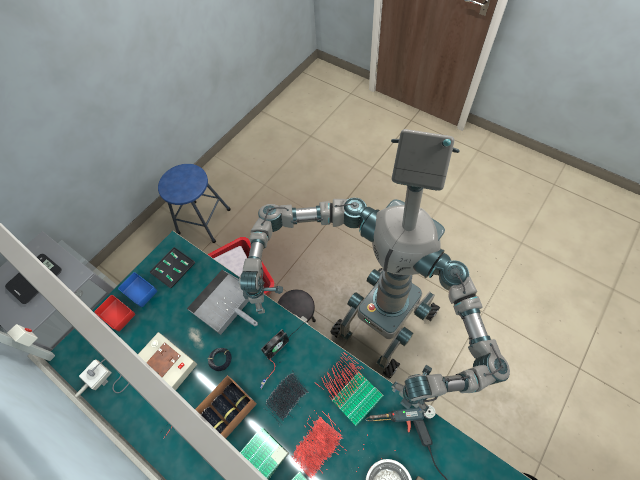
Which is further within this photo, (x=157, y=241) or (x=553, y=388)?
(x=157, y=241)

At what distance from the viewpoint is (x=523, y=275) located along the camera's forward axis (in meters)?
2.704

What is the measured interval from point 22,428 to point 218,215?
79.65 inches

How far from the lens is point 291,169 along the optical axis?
324.5 cm

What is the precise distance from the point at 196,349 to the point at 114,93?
61.66 inches

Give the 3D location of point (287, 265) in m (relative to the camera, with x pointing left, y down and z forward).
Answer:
(0.224, 0.175, 2.833)

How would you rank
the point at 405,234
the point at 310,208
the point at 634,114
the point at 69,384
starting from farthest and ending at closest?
the point at 634,114 → the point at 69,384 → the point at 310,208 → the point at 405,234

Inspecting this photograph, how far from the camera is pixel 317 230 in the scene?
2.958 meters

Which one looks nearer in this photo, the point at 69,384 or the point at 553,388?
the point at 69,384

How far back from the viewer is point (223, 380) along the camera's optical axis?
164.3cm

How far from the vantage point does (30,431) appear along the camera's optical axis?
1200mm

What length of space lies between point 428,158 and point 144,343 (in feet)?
4.876

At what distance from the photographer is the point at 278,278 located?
2788 mm

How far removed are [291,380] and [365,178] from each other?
6.052 feet

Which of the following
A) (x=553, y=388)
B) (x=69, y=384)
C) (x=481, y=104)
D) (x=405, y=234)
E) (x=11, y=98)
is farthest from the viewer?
(x=481, y=104)

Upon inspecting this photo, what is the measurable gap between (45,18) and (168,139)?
3.450 feet

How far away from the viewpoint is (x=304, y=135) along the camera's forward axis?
11.204 feet

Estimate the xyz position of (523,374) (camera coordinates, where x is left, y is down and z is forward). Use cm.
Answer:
(-118.7, 78.4, 240.2)

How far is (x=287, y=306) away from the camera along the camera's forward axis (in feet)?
7.768

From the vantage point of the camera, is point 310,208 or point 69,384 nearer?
point 310,208

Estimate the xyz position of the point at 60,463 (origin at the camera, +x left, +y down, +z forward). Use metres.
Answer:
(0.730, 0.629, 1.159)

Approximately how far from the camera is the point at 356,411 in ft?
5.395

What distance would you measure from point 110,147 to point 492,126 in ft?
9.122
